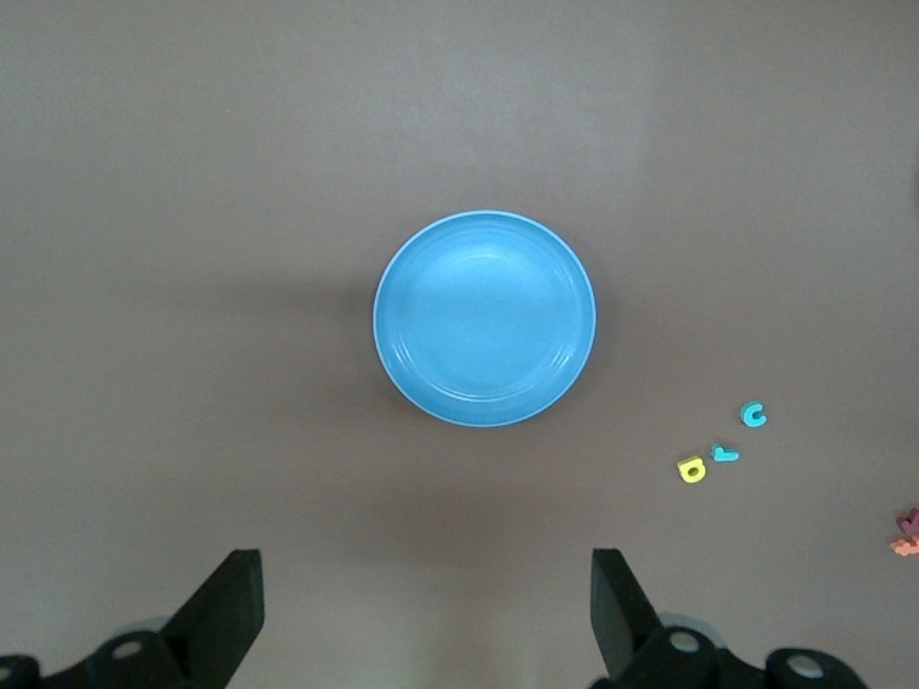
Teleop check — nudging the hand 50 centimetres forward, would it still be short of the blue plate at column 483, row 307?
no

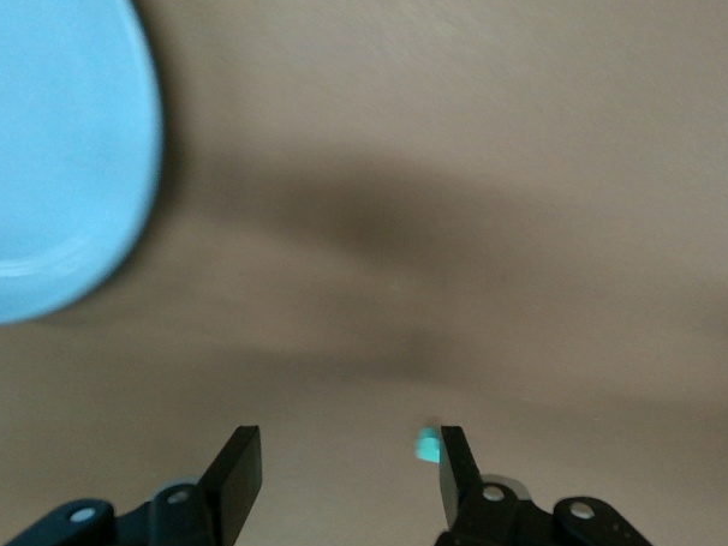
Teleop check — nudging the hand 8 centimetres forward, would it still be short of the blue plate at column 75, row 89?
no

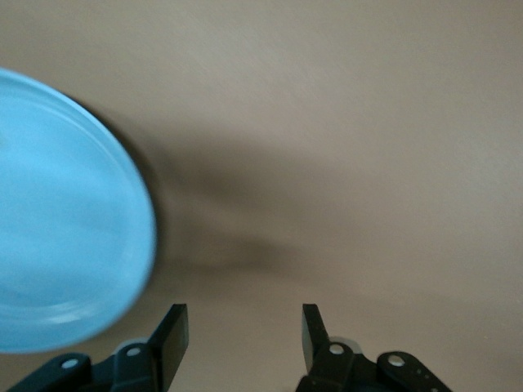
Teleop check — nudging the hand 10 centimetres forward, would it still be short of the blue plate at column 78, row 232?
no

